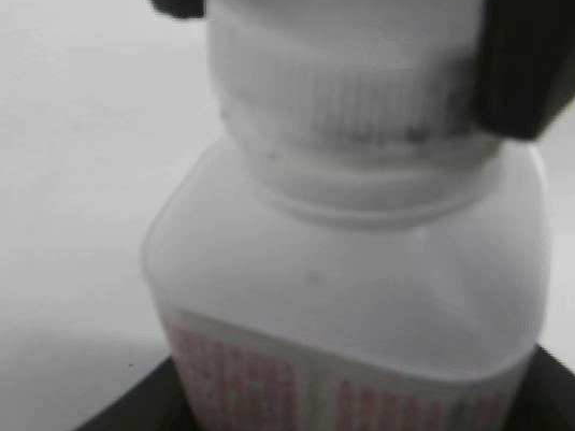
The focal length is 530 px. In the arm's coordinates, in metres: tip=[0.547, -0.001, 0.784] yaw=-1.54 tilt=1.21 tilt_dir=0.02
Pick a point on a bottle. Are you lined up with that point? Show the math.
Bottle: at (390, 258)
Going straight down, the gripper lands at: (353, 397)
Gap right in the picture: about 0.011 m
Gap up in the picture: about 0.045 m
Picture right, in the arm's axes = (cos(yaw), sin(yaw)) = (cos(-1.54), sin(-1.54)) = (0.031, -1.000)
Picture up, in the arm's axes = (-sin(yaw), cos(yaw)) = (1.000, 0.031)
Move = gap right * picture right + gap up * picture up = 0.011 * (0.031, -1.000) + 0.045 * (1.000, 0.031) = (0.045, -0.010) m
Target = tip + move = (0.547, -0.001) + (0.045, -0.010) = (0.592, -0.011) m
Distance to move = sqrt(0.045^2 + (-0.010)^2) = 0.046 m
Lined up (within 0.02 m)? 0.046 >= 0.02, so no
